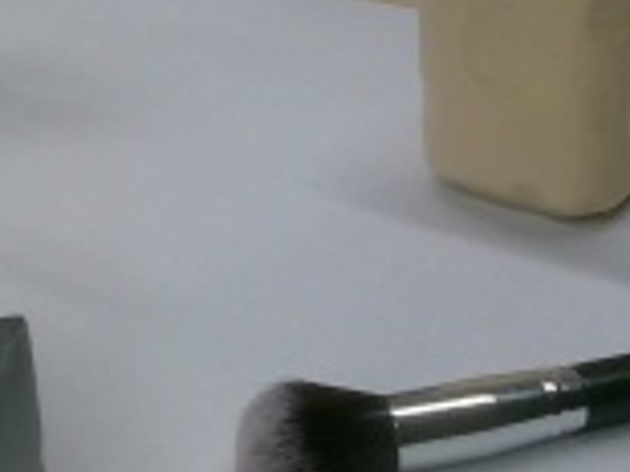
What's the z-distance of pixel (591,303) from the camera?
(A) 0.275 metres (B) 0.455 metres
(A) 0.275 metres
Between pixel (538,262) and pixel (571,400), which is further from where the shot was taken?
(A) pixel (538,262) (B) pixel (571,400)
(A) pixel (538,262)
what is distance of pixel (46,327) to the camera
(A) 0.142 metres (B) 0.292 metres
(B) 0.292 metres
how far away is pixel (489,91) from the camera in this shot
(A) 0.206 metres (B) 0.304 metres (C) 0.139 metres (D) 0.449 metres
(B) 0.304 metres
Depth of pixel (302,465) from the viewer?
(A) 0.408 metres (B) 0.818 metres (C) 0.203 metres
(C) 0.203 metres
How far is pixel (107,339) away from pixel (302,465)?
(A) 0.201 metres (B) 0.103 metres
(B) 0.103 metres
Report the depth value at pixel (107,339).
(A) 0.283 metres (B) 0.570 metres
(A) 0.283 metres
